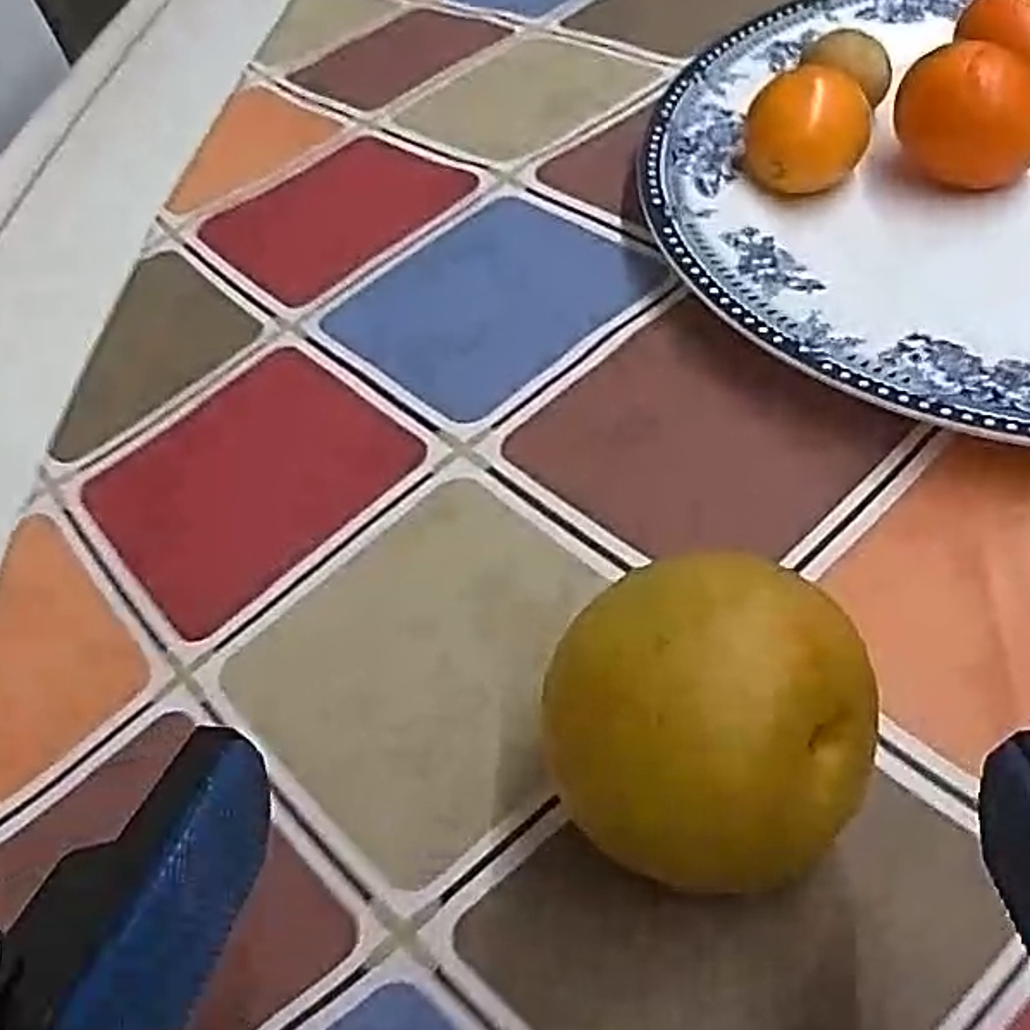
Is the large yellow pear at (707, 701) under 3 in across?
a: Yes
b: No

a: Yes

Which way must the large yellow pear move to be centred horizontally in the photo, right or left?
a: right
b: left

b: left

